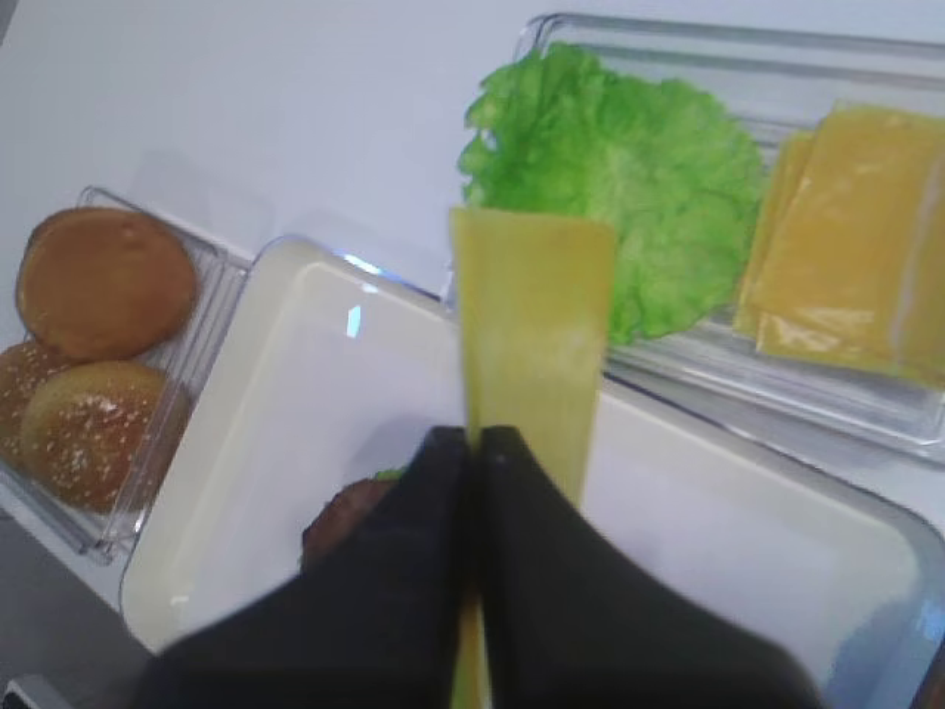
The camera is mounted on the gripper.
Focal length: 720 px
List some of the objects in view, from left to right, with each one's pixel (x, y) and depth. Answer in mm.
brown burger bun: [27, 365], 445 mm
brown burger bun: [83, 429], 413 mm
brown burger bun: [93, 284], 424 mm
clear plastic tray: [186, 359], 465 mm
white plastic tray: [328, 374], 414 mm
green lettuce leaf: [679, 182], 305 mm
clear plastic tray: [778, 84], 306 mm

